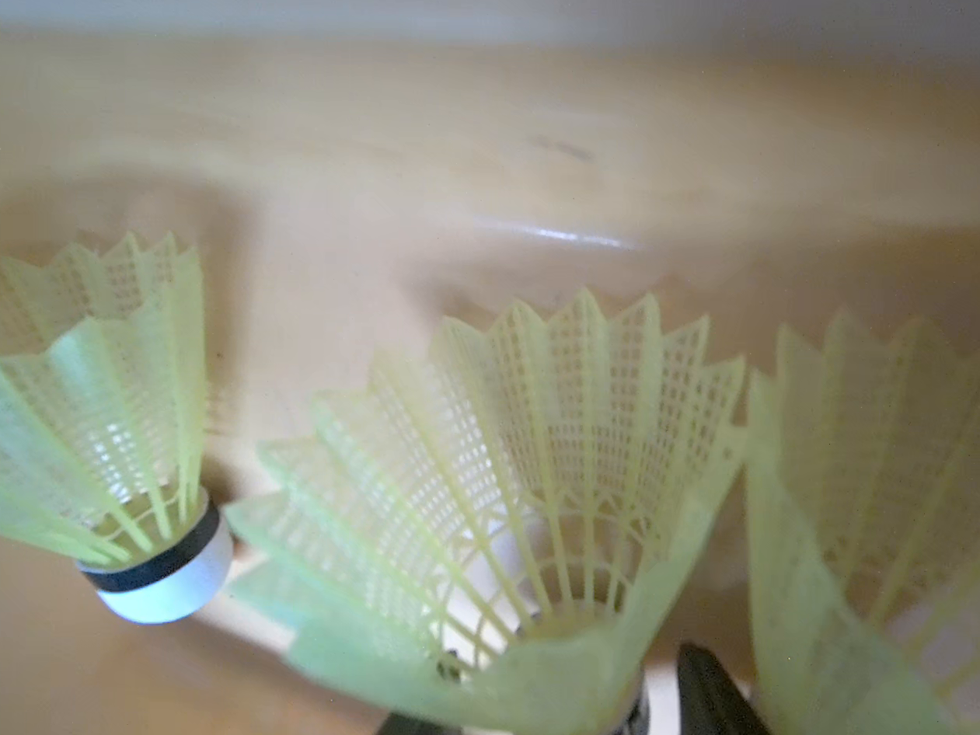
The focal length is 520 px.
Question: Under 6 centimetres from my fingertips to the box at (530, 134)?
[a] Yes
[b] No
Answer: [b] No

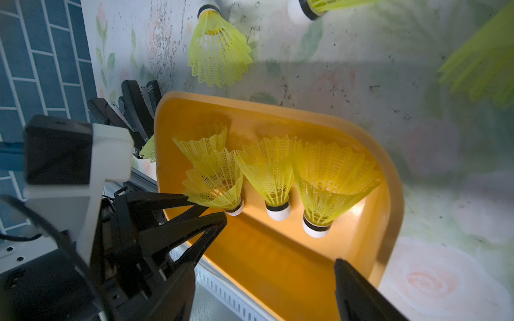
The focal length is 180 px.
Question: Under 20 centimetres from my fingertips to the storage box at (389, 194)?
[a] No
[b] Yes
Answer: [b] Yes

